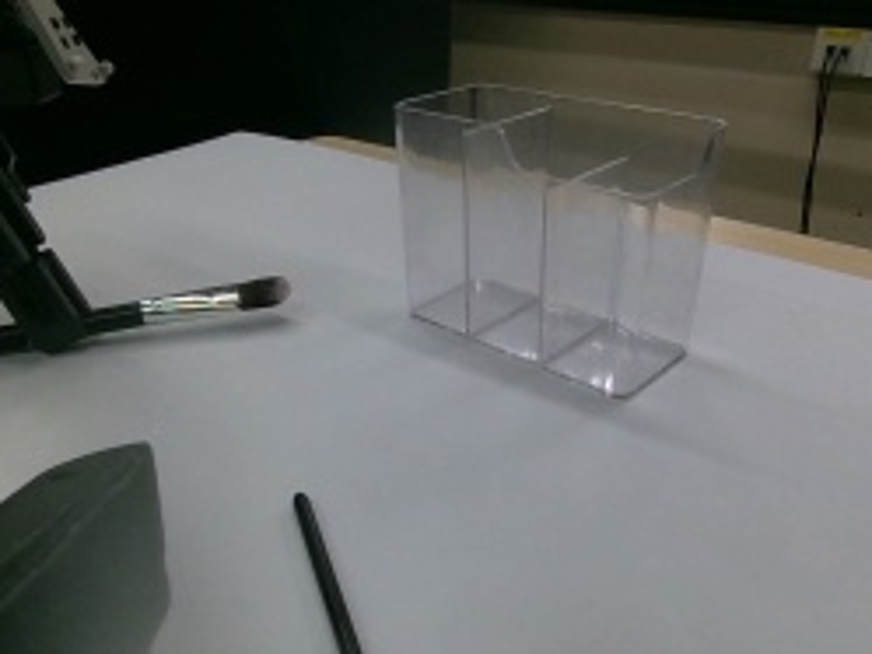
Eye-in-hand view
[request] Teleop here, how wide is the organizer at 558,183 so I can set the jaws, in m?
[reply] 0.132 m
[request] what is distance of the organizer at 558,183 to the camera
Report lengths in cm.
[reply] 28.3 cm
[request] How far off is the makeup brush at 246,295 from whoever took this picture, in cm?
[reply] 36.7 cm
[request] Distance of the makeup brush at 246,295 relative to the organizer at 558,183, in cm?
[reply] 16.6 cm
